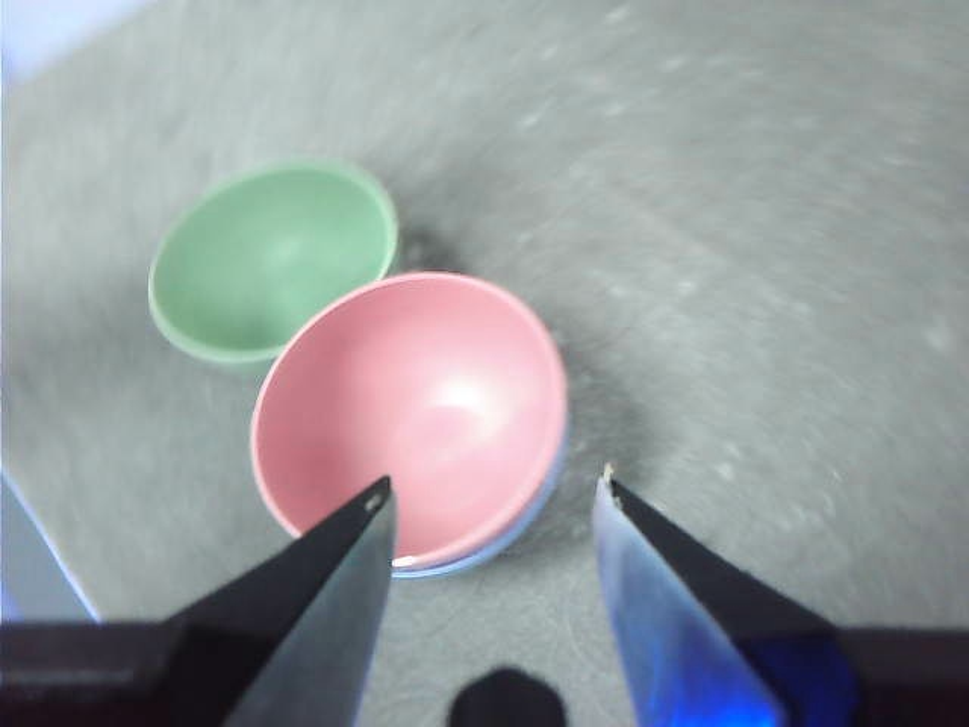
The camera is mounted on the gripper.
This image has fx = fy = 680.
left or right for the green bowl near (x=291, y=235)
left

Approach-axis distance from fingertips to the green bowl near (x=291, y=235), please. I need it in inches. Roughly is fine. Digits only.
14

